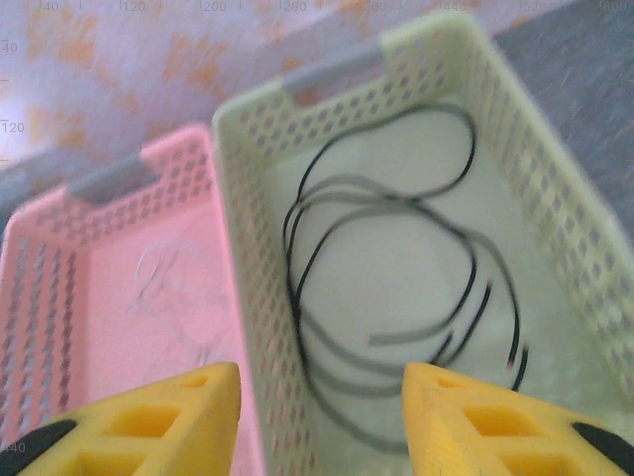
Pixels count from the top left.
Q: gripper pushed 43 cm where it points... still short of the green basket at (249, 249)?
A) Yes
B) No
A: B
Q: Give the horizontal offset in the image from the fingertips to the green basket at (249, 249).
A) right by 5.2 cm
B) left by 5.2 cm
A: B
